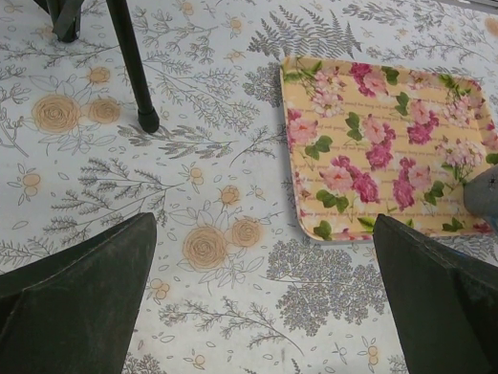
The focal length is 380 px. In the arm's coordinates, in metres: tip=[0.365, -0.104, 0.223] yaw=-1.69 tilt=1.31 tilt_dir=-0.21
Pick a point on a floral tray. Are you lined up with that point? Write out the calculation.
Floral tray: at (387, 141)
Going straight down, the gripper lands at: (191, 287)
Error right in the picture ≈ 0.211 m
Error up in the picture ≈ 0.175 m
Picture right, in the arm's axes = (cos(yaw), sin(yaw)) = (cos(-1.69), sin(-1.69)) = (-0.119, -0.993)
Picture up, in the arm's axes = (-sin(yaw), cos(yaw)) = (0.993, -0.119)
Move = error right × picture right + error up × picture up = 0.211 × (-0.119, -0.993) + 0.175 × (0.993, -0.119) = (0.149, -0.230) m
New position = tip + move = (0.365, -0.104) + (0.149, -0.230) = (0.514, -0.334) m
Length of the move = √(0.149² + (-0.230)²) = 0.274 m
Lined up (within 0.02 m)? 0.274 ≥ 0.02, so no
